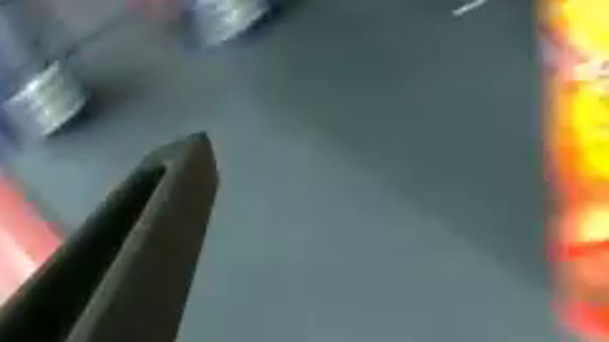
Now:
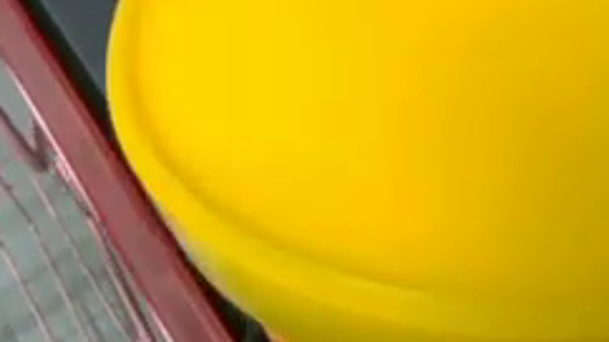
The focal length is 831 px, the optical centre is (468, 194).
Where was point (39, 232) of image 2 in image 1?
out of view
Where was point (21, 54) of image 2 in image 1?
out of view
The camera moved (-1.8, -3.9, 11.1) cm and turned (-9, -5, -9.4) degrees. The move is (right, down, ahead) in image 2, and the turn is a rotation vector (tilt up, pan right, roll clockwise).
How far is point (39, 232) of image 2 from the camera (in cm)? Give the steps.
Match in image 1: out of view, so can't triangulate
Depth ≈ 134.5 cm
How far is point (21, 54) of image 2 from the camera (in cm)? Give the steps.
Match in image 1: out of view, so can't triangulate
Depth ≈ 38.2 cm
